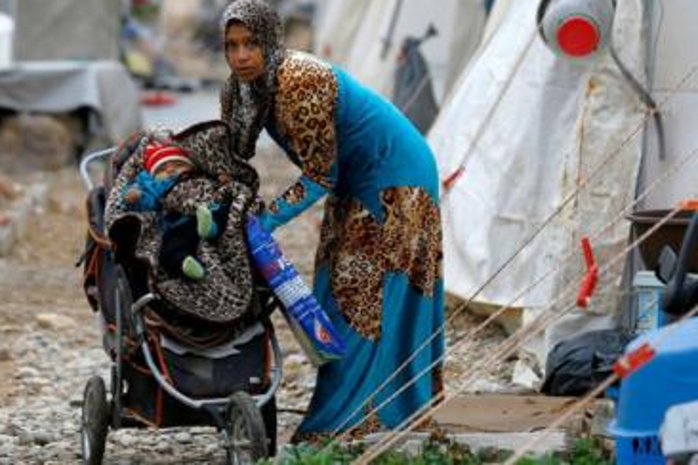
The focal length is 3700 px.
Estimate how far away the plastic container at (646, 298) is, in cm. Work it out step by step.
Opposite edges: (647, 270), (649, 330)
Actual span ≈ 19.1 cm
Span in the image = √((649 - 647)² + (330 - 270)²) = 60 px
Depth = focal length × actual span / span in the image = 3700 × 19.1 / 60 = 1177.8 cm
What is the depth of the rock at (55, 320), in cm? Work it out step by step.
Opposite edges: (35, 317), (74, 323)
Actual span ≈ 21.5 cm
Span in the image = √((74 - 35)² + (323 - 317)²) = 39 px
Depth = focal length × actual span / span in the image = 3700 × 21.5 / 39 = 2039.7 cm
